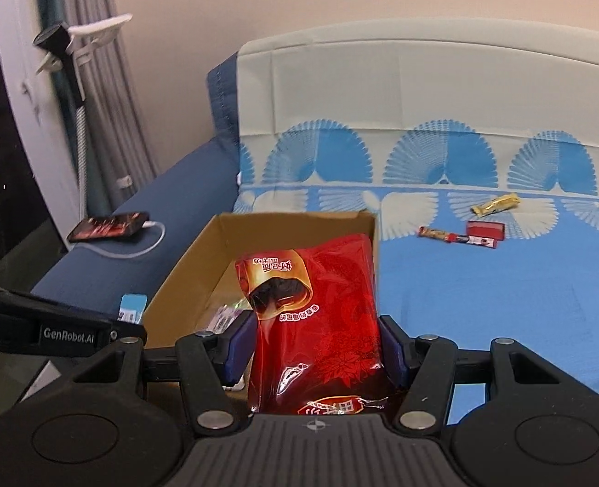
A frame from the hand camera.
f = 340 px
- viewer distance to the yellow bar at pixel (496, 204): 660 mm
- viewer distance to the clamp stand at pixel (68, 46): 621 mm
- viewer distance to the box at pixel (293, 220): 566 mm
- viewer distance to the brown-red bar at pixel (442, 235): 637 mm
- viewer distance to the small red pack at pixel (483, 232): 618 mm
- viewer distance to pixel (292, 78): 760 mm
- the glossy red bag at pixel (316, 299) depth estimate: 150 mm
